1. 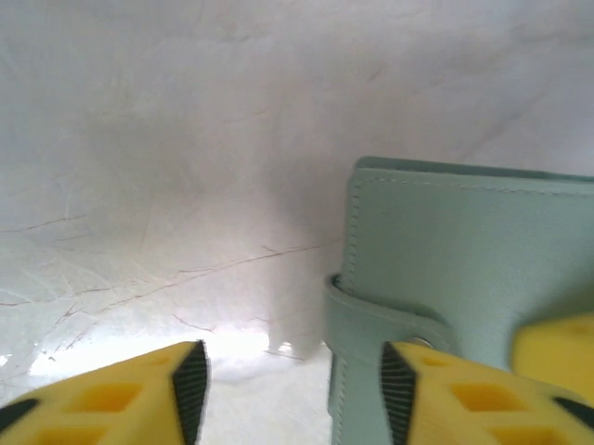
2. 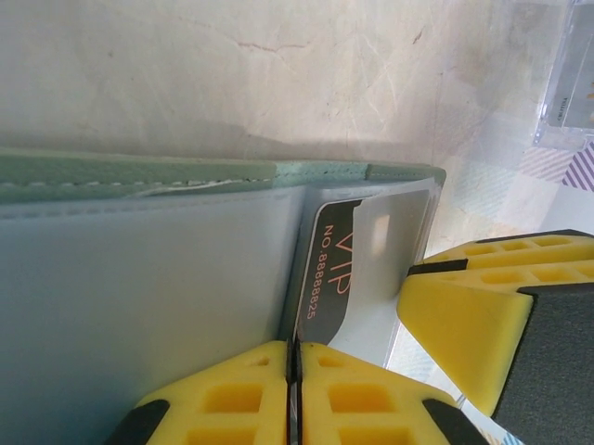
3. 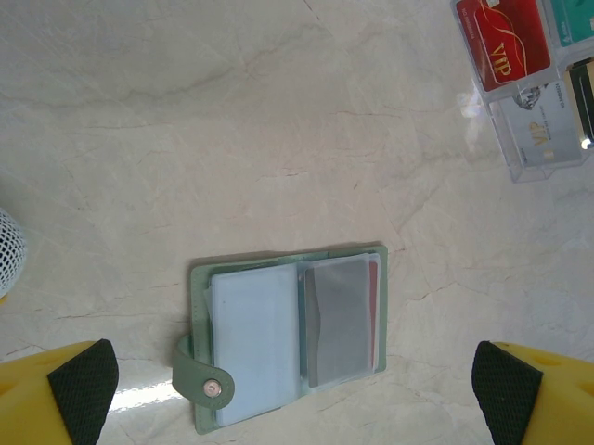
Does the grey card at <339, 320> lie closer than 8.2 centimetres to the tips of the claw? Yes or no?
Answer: no
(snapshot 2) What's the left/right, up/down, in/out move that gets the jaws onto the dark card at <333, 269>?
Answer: right 1.0 centimetres; up 1.8 centimetres; forward 1.5 centimetres
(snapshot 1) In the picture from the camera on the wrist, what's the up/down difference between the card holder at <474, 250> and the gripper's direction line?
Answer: up 2.3 centimetres
